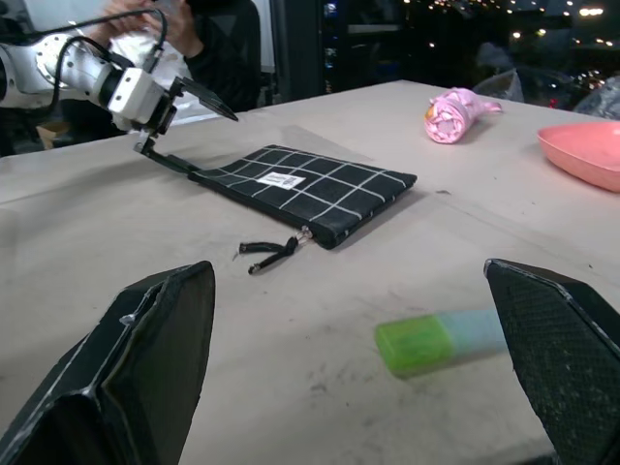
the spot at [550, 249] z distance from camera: 0.290 m
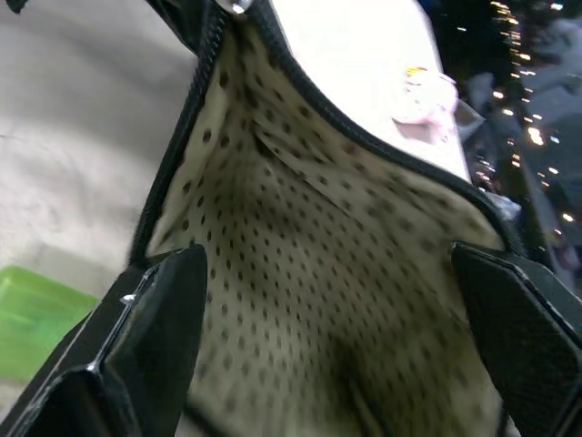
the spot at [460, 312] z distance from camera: 0.104 m
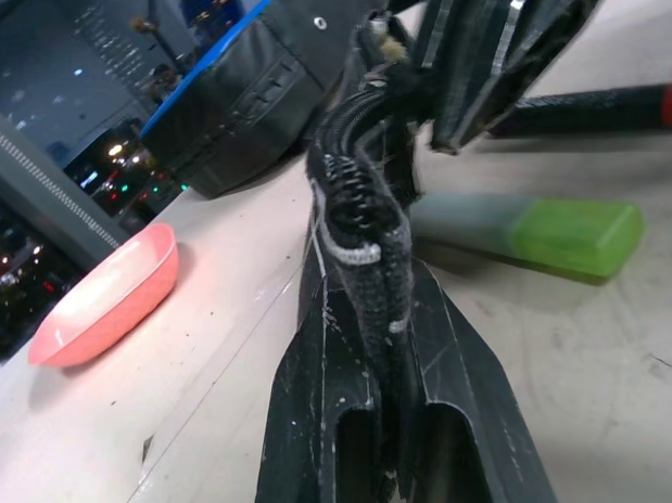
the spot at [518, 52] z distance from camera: 0.088 m
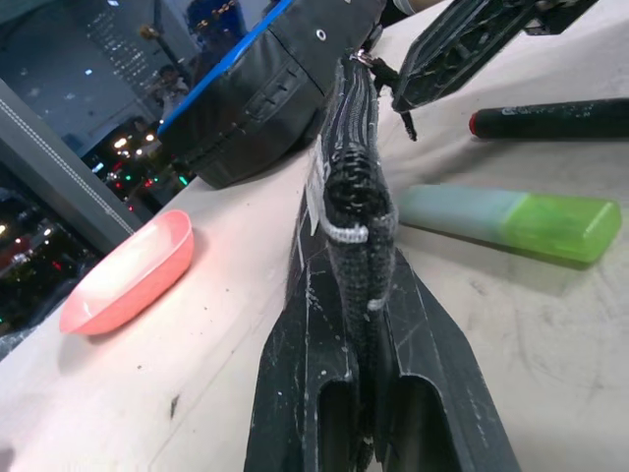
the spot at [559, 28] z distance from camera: 0.194 m
